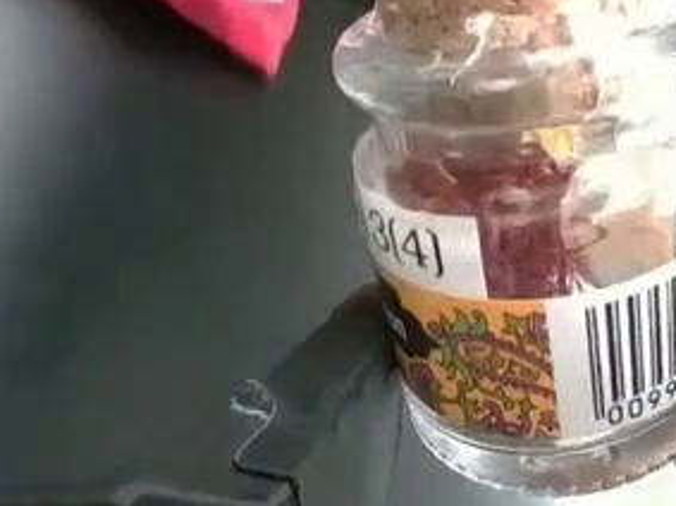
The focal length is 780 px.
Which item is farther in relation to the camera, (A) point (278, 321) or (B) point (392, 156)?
(A) point (278, 321)

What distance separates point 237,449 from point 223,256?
12.43 inches

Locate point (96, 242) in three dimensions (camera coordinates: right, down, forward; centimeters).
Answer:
(-9.8, -0.5, 35.0)

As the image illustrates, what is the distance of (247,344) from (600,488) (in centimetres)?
28.2

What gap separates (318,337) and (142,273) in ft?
0.900

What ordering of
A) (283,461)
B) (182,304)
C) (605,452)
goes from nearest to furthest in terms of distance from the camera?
(283,461)
(605,452)
(182,304)

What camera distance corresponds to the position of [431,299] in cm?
8.2

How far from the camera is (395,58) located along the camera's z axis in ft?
0.243

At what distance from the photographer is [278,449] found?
67mm

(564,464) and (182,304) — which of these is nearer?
(564,464)

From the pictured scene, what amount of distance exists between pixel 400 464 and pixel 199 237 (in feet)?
0.456

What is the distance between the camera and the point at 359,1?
0.557 metres

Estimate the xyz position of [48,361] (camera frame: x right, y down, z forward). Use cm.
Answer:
(-10.3, 3.9, 31.5)

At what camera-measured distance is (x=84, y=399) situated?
1.029ft

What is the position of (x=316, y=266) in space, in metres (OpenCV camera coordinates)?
(-0.009, 0.006, 0.404)

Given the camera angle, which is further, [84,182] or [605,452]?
[84,182]

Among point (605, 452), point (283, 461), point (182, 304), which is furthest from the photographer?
point (182, 304)

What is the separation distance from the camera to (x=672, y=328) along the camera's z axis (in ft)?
0.260

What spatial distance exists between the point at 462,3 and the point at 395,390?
0.047 metres

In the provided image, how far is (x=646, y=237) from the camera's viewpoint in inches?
2.90

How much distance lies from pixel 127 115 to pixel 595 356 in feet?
1.137

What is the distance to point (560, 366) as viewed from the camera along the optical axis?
79 millimetres

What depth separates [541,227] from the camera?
0.239 ft
